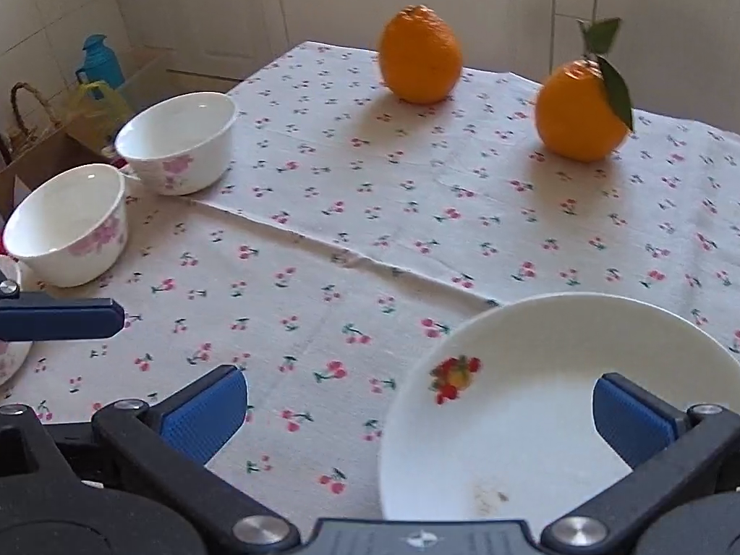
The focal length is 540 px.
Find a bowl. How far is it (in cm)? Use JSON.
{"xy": [43, 231], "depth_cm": 36.4}
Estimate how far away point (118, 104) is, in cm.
125.4
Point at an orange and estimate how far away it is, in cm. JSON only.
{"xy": [422, 61], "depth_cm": 46.5}
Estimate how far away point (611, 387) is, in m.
0.123
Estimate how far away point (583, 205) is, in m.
0.392
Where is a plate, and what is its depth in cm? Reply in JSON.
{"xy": [490, 430], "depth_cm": 25.8}
